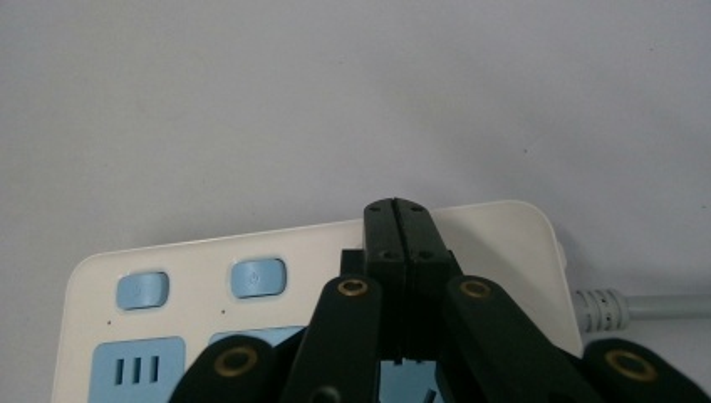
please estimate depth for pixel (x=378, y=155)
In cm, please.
15.0 centimeters.
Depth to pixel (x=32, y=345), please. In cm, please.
15.8 centimeters.
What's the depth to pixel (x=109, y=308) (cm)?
12.3 centimeters.
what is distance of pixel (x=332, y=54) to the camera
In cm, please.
16.6 centimeters.
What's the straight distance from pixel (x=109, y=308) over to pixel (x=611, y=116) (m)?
0.192 meters.
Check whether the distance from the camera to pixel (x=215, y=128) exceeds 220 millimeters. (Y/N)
N.
